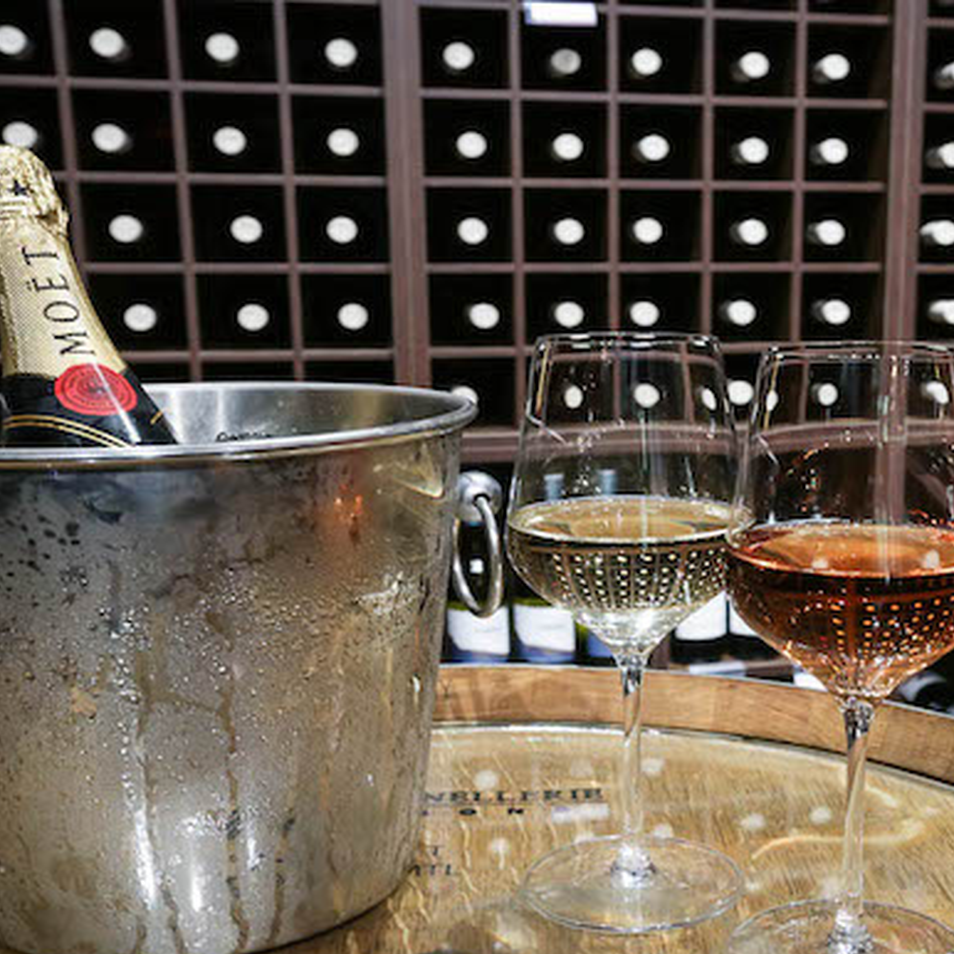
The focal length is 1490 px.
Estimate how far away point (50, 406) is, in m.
0.665
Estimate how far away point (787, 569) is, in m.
0.486
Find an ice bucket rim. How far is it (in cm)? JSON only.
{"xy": [171, 455], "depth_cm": 44.0}
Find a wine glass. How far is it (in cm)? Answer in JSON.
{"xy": [861, 621], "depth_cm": 48.9}
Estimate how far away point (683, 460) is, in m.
0.580
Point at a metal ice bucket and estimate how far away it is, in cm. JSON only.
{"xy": [161, 656], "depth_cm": 46.1}
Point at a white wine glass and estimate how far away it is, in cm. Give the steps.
Location: (626, 579)
Edge pixels: (621, 332), (631, 930)
Span in the image = √((631 - 621)² + (930 - 332)²) = 598 px
Real span ≈ 23.0 cm
Distance from the camera = focal length × real span / span in the image = 1490 × 23.0 / 598 = 57.3 cm
